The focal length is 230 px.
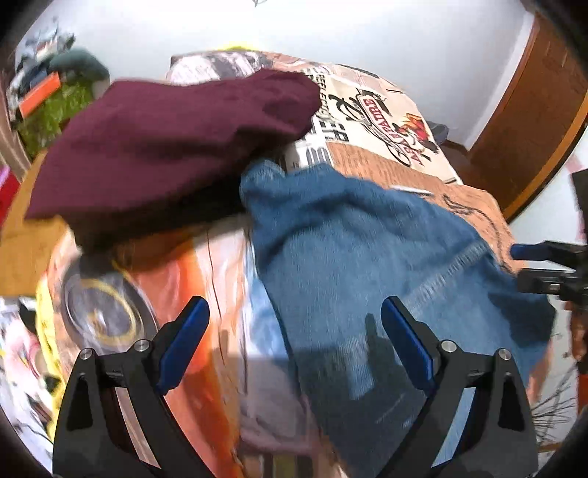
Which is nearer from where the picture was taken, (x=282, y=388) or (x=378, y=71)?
(x=282, y=388)

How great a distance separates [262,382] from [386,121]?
23.78 inches

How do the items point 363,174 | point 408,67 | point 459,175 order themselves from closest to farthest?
point 363,174, point 408,67, point 459,175

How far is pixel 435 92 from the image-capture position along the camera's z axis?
120.2 centimetres

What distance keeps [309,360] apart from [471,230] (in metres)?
0.176

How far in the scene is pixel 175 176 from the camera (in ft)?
0.471

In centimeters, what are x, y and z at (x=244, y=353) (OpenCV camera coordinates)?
(-4.1, 9.7, 16.8)

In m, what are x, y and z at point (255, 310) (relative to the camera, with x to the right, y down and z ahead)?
(-0.033, 0.063, 0.186)

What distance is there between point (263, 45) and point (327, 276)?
4.477 ft

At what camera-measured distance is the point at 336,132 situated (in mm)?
316

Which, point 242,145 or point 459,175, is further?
point 459,175

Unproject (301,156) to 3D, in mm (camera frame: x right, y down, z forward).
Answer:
(10, -109, 290)

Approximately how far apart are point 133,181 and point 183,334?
12.0 centimetres

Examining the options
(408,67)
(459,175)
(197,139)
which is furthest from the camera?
(459,175)

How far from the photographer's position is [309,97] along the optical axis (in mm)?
166

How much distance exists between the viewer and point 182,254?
218mm

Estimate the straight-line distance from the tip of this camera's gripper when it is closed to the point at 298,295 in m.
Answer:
0.012

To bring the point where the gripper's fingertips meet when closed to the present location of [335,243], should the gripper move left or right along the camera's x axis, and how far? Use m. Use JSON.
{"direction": "right", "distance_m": 0.028}

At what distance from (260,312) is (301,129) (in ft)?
0.527

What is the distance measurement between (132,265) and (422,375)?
25.8 cm

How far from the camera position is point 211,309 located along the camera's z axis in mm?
191

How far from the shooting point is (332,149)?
293mm

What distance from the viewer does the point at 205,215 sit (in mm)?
216

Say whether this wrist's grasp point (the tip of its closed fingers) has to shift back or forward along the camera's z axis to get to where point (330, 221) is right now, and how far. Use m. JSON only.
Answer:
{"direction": "forward", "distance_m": 0.022}

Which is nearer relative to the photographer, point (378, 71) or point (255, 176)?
point (255, 176)

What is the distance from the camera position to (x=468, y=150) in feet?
5.340

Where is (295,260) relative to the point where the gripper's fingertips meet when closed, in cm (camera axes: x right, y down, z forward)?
(0.1, -1.9, 1.8)
